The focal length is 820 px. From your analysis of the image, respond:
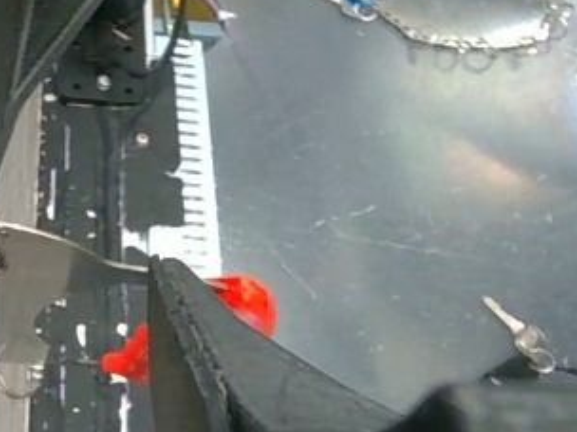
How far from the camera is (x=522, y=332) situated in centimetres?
63.9

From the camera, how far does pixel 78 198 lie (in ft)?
1.85

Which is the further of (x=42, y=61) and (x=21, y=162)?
(x=21, y=162)

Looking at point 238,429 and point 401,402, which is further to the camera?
point 401,402

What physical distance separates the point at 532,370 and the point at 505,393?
0.61 meters

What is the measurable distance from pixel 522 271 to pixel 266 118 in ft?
0.72

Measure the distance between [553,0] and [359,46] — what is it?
21.4 centimetres

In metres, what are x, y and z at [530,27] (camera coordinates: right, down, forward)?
(0.208, -0.171, 0.797)

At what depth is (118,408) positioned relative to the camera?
0.51 meters

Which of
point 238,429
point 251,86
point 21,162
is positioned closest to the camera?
point 238,429

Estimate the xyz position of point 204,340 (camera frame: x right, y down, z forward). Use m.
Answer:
(-0.010, 0.015, 0.100)

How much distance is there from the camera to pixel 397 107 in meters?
0.70

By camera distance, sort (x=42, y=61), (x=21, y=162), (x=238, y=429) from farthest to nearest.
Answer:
(x=21, y=162)
(x=42, y=61)
(x=238, y=429)

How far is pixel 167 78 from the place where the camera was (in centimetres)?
63.7

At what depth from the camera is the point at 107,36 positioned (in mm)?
618

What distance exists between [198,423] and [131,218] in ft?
1.63

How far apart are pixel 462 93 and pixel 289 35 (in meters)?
0.15

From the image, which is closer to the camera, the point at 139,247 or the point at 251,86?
the point at 139,247

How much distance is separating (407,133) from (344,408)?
0.62 meters

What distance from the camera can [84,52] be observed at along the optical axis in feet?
1.99

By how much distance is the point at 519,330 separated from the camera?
639 millimetres

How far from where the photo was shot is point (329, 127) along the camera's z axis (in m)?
0.67

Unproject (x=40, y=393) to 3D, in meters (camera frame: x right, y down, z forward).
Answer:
(-0.153, 0.111, 0.497)
